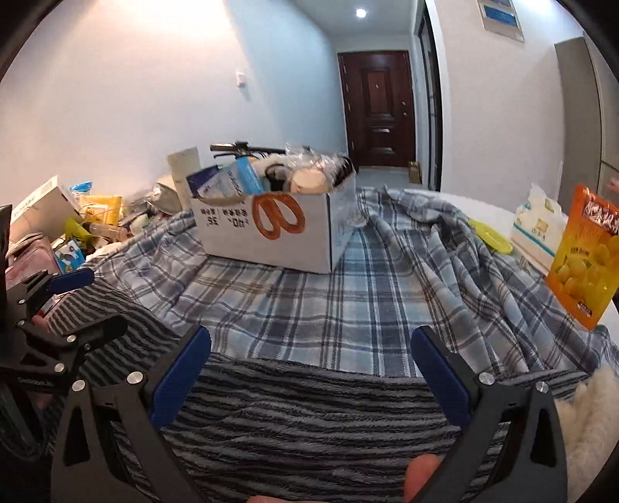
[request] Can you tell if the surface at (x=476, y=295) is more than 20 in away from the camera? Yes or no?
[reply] no
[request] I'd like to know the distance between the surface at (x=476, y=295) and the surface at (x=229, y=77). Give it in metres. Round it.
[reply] The distance is about 1.55 m.
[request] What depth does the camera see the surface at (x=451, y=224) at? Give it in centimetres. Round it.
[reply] Looks like 28 cm.
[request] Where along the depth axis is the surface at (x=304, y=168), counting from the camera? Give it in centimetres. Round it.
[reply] Around 24 cm.
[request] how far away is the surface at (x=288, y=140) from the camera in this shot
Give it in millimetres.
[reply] That's 1867 mm.
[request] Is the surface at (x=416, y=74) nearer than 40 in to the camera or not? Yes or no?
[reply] no
